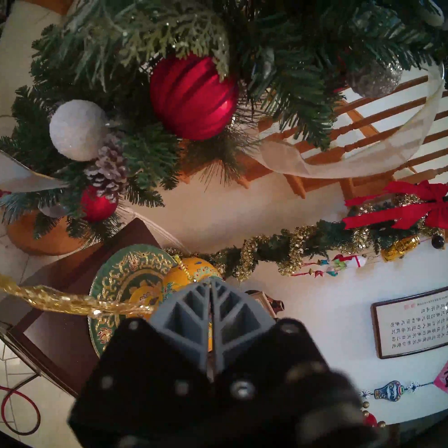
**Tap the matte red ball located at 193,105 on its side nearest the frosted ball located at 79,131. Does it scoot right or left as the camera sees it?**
right

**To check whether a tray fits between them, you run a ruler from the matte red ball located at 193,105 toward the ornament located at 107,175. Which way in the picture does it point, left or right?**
left

